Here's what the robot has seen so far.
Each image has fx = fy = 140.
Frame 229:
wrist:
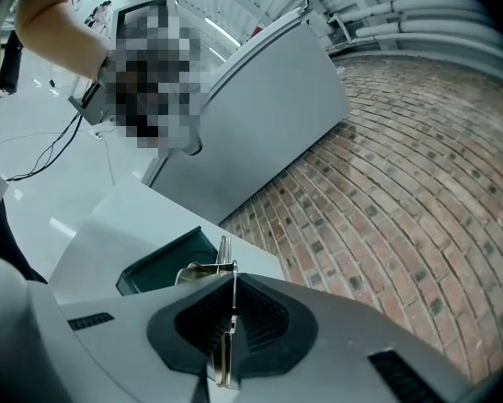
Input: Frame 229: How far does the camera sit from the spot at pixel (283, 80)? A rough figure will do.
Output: 46 cm.
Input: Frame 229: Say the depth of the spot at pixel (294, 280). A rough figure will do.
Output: 48 cm.
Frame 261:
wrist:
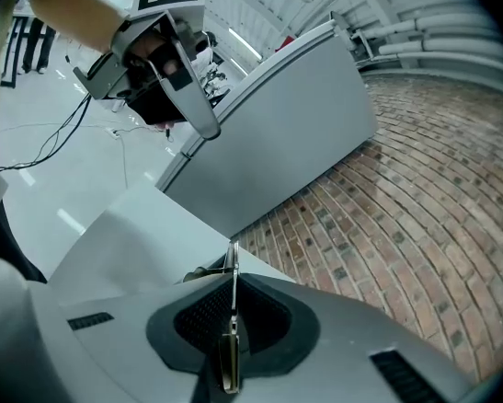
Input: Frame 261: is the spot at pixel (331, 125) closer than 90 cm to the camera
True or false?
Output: True.
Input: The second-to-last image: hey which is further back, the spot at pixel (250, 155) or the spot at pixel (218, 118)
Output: The spot at pixel (250, 155).
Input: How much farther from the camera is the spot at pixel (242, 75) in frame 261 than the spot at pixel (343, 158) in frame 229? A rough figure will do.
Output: 291 cm.
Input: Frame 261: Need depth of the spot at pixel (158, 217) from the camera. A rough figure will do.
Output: 22 cm.
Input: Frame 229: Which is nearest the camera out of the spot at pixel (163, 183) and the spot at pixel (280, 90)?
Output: The spot at pixel (280, 90).
